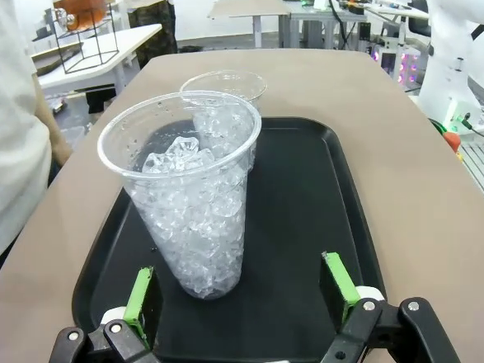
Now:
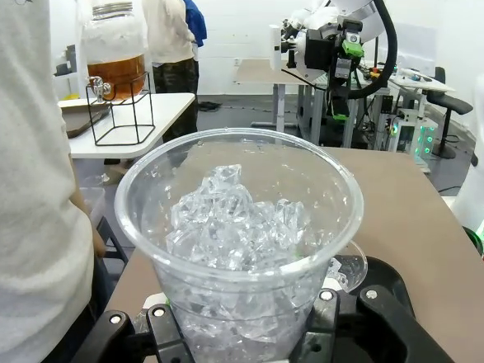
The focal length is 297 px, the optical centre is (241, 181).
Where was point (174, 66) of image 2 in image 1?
[148, 9]
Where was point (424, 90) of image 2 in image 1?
[403, 17]
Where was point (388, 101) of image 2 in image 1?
[366, 29]
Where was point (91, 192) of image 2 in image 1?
[71, 133]
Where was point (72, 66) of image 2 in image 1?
[51, 28]
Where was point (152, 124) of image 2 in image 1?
[116, 49]
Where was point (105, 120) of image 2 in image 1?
[75, 56]
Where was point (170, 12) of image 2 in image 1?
out of view
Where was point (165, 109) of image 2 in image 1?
[131, 38]
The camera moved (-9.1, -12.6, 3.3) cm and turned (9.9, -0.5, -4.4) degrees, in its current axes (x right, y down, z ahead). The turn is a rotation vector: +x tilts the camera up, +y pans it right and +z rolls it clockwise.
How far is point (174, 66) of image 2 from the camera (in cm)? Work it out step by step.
In image 1: (148, 9)
Lens distortion: too large to triangulate
Depth ≈ 193.6 cm
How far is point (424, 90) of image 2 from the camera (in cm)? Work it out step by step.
In image 1: (403, 17)
Lens distortion: too large to triangulate
Depth ≈ 207.1 cm
